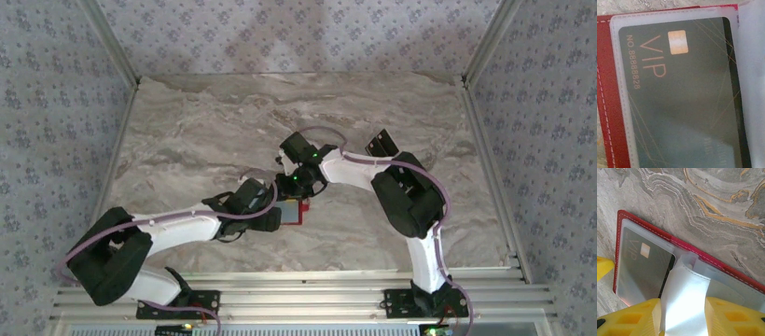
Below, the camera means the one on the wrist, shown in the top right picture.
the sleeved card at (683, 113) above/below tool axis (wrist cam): Up by 0.9 inches
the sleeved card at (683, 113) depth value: 3.5 inches
